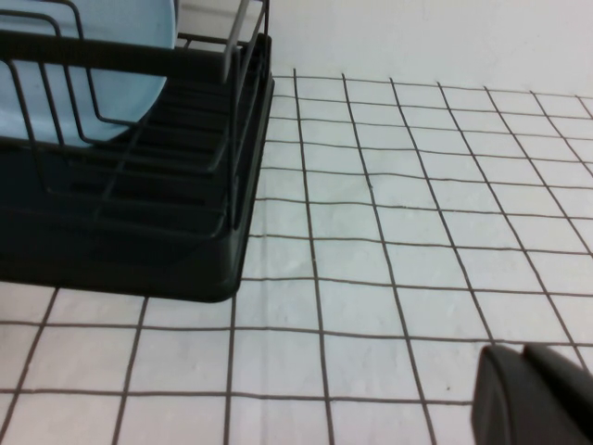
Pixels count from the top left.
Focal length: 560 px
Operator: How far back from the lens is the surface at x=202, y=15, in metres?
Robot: 0.556m.
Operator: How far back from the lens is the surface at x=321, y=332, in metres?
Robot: 0.337m.
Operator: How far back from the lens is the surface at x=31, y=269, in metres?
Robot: 0.336m.
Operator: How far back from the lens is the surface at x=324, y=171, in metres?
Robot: 0.466m.
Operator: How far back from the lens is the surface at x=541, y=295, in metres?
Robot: 0.384m.
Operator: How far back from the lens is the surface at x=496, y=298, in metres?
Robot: 0.376m.
